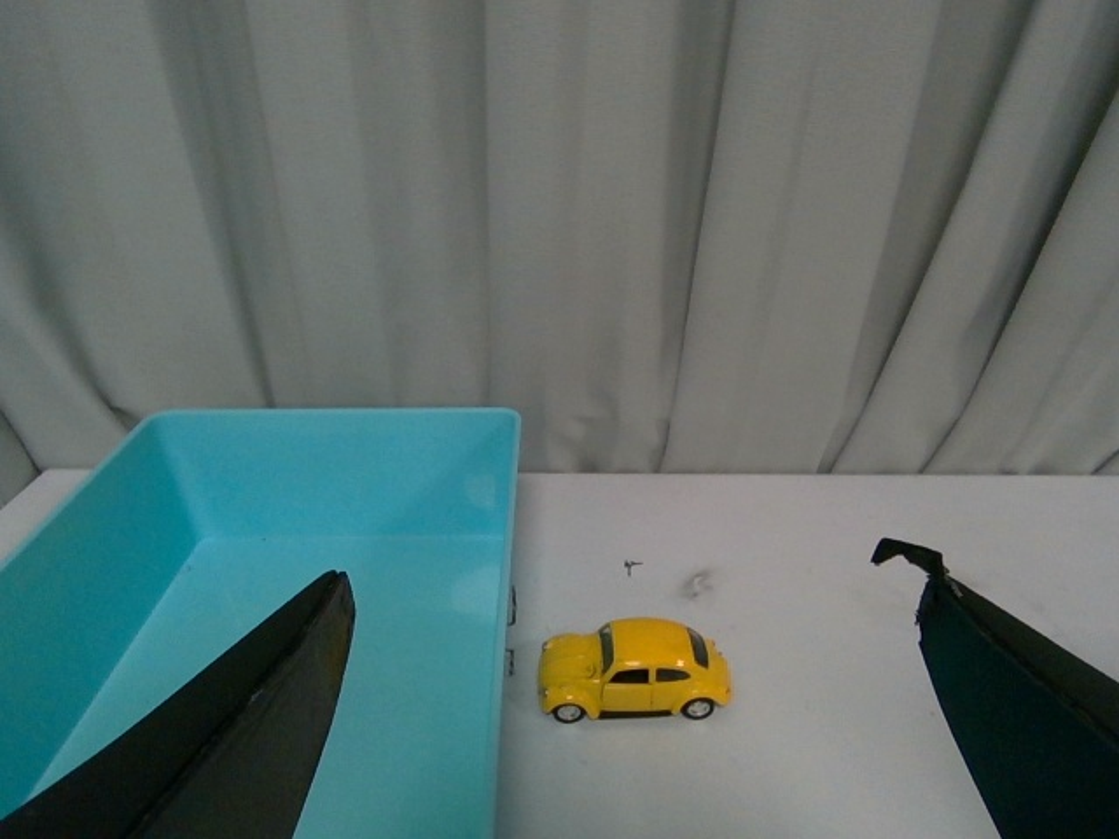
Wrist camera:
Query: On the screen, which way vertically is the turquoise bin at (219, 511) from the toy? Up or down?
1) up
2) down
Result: 1) up
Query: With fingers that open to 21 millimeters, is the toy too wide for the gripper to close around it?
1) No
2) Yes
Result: 2) Yes
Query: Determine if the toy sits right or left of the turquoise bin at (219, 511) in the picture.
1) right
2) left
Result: 1) right
